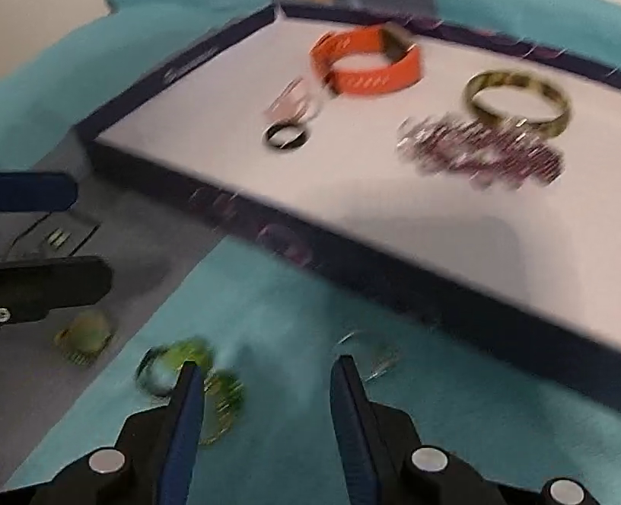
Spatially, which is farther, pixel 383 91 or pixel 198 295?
pixel 383 91

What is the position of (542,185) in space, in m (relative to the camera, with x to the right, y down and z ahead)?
(0.106, -0.030, 0.193)

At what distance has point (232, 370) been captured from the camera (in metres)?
0.153

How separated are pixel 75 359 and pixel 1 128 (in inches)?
10.62

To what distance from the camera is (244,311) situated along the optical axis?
169 mm

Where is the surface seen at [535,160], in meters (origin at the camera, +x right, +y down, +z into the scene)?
(0.100, -0.040, 0.186)

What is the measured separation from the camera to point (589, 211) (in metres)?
0.180

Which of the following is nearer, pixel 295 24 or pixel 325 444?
pixel 325 444

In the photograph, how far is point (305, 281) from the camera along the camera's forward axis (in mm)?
175

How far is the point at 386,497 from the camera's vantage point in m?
0.072

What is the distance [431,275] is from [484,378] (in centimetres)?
4.0

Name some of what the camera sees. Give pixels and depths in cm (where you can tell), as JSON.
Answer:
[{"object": "black ring", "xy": [287, 136]}, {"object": "green-gold ring", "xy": [229, 397]}, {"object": "dark shallow box tray", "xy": [415, 281], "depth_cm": 14.0}, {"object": "purple bead bracelet", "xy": [483, 151]}, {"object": "gold bangle", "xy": [517, 102]}, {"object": "yellow-green ring", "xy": [84, 334]}]

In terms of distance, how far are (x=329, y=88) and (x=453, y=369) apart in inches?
7.07

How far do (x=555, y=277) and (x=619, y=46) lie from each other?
0.722 ft

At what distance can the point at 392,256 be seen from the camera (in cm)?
13.9

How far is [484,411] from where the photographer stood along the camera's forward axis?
0.132 metres

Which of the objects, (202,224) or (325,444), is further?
(202,224)

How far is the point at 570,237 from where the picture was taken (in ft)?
0.564
